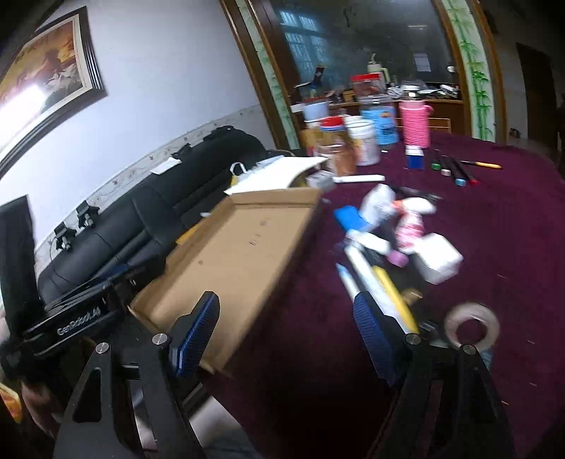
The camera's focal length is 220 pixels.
Which is farther out, point (x=386, y=309) or point (x=238, y=315)?
A. point (x=386, y=309)
B. point (x=238, y=315)
B.
If you measured from the camera, would point (x=374, y=404) or point (x=444, y=207) be closer?
A. point (x=444, y=207)
B. point (x=374, y=404)
B.
From the camera's point of view, is point (x=314, y=70) more than 320 cm away?
A. Yes
B. No
B.
camera to point (x=185, y=368) distance pls
A. 3.8 cm
B. 2.2 cm
C. 6.8 cm
C.
Please determine how far apart point (x=238, y=315) and point (x=374, y=404) are.
A. 17.5 cm
B. 9.4 cm
A.
